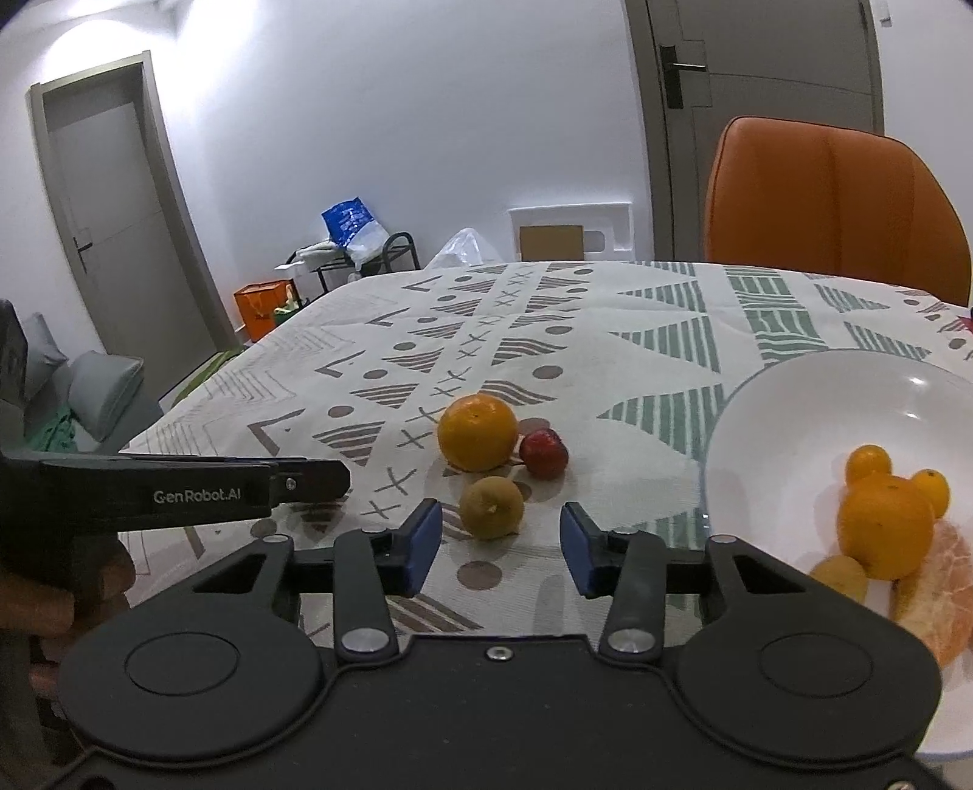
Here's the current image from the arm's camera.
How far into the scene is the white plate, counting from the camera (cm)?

18.1 centimeters

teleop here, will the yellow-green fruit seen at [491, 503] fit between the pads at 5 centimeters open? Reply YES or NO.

YES

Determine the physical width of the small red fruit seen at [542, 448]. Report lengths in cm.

2.0 centimeters

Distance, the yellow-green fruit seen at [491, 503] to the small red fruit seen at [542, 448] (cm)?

3.9 centimeters

